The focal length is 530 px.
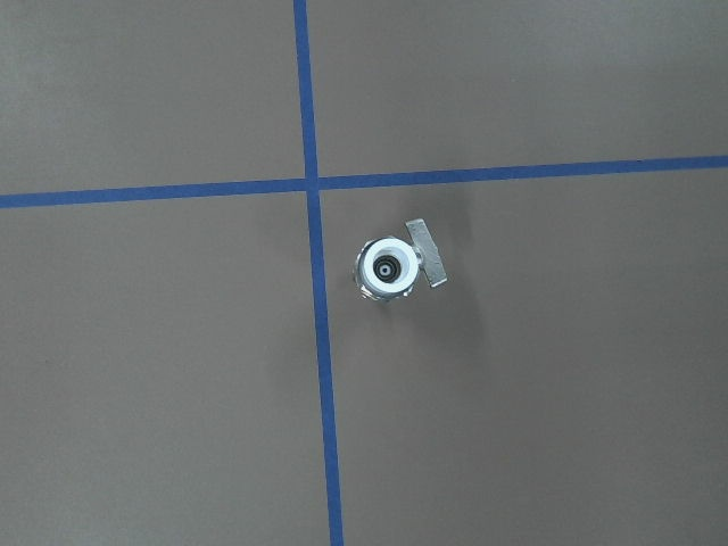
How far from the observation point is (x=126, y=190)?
405 mm

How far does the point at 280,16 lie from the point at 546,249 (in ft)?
0.924

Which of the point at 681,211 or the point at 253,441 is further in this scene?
the point at 681,211

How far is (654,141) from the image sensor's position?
0.433 m

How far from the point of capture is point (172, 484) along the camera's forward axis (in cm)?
39.8

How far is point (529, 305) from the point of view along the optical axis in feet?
1.382

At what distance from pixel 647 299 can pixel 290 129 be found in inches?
12.51

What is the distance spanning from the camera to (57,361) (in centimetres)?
39.7

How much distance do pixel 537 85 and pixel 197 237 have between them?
11.71 inches

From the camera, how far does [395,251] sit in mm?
326

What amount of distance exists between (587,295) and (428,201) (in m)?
0.149

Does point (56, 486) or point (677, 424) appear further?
point (677, 424)

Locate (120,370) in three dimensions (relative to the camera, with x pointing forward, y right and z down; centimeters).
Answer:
(39.9, -18.5, 7.2)

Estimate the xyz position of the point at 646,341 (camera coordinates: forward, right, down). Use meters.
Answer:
(0.426, 0.228, 0.054)

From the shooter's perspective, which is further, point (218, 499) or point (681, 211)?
point (681, 211)

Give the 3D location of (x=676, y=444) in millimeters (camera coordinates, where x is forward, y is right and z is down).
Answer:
(424, 252, 136)

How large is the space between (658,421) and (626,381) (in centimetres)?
4.1

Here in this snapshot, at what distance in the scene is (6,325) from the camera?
39.6cm

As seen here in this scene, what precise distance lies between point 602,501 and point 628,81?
1.118 feet

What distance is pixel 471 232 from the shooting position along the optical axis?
0.421 m

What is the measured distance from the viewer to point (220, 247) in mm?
408
